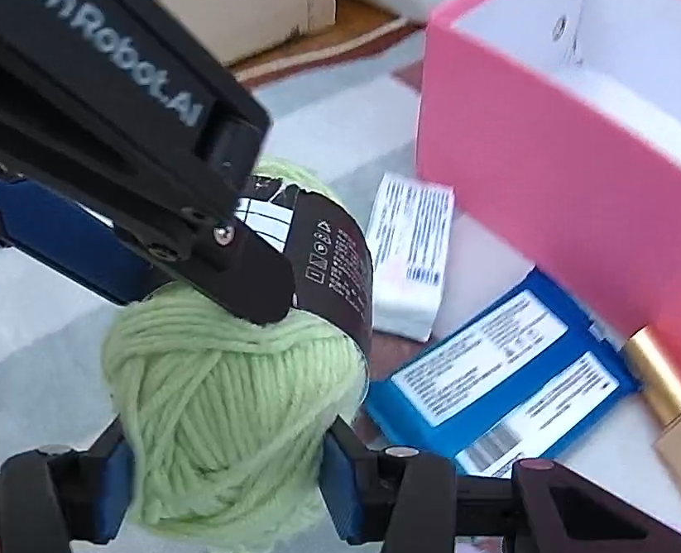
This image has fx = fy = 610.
How far off is point [367, 5] from point [85, 436] in centimetres?
Answer: ~43.0 cm
How far off is point [3, 493] from point [169, 493] in centimetres?
Answer: ~6.4 cm
How far off is point [256, 472] from point [286, 51] in centimetres?
Answer: ~39.0 cm
point [286, 51] further than 20 cm from cam
Answer: yes
What's the z-distance of point [169, 493] from the camera in centimetres?
Answer: ~13.3 cm
